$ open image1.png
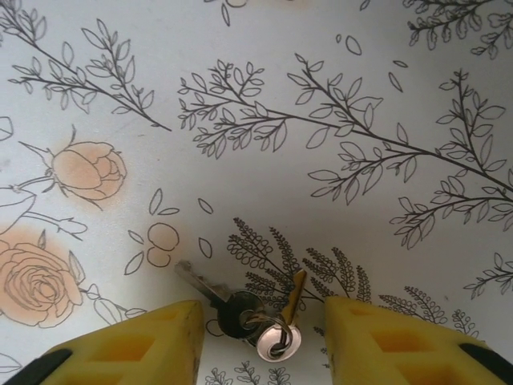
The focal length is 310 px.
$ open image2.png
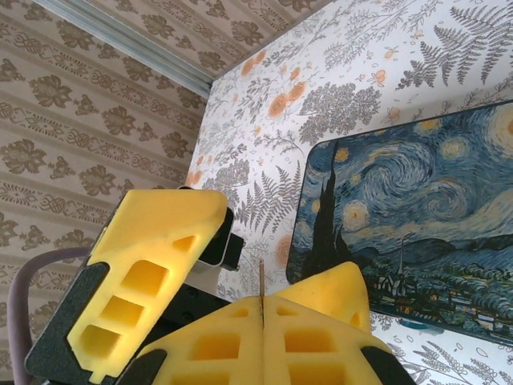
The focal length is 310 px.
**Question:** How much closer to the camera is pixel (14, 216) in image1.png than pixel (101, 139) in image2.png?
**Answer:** 58.6 centimetres

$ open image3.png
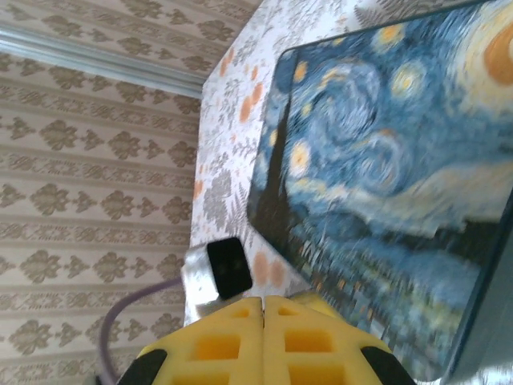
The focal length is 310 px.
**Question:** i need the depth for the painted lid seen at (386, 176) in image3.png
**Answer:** ~12.4 centimetres

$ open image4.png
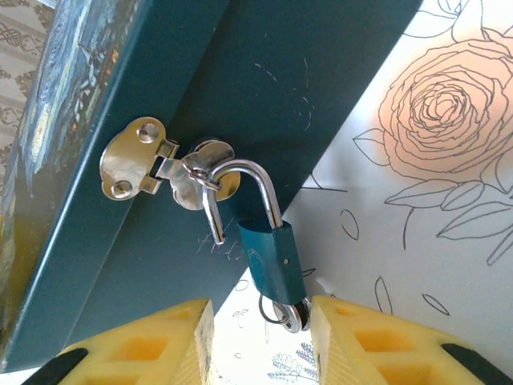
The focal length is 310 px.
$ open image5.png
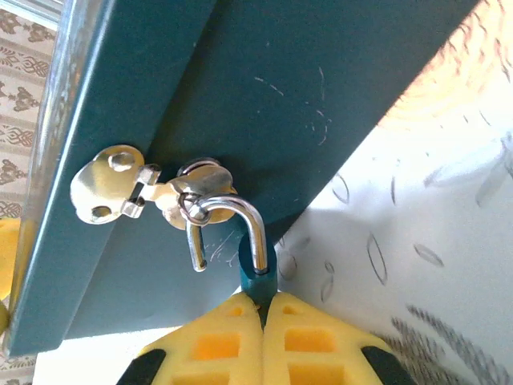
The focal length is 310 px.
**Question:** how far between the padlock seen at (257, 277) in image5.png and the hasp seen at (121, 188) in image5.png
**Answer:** ~4.3 centimetres

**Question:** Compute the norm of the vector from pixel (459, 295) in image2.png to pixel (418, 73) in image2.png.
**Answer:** ~23.6 centimetres

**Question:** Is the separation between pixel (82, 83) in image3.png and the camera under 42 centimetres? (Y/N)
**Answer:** N

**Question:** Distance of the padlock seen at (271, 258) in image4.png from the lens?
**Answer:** ~9.5 centimetres

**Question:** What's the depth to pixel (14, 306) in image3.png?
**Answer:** ~62.5 centimetres

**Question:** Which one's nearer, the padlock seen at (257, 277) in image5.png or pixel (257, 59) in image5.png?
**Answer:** pixel (257, 59) in image5.png

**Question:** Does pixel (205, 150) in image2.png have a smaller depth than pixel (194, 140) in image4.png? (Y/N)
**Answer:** N

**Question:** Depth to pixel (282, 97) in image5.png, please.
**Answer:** ~7.5 centimetres

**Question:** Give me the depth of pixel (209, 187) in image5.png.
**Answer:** ~7.8 centimetres

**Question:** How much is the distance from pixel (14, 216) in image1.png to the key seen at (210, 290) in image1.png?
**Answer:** ~5.7 centimetres

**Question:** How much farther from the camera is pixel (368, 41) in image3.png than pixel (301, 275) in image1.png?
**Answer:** 5.0 centimetres

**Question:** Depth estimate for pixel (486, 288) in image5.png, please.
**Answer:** ~6.5 centimetres

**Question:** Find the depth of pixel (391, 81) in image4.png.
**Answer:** ~10.1 centimetres

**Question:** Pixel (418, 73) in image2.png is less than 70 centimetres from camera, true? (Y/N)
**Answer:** Y

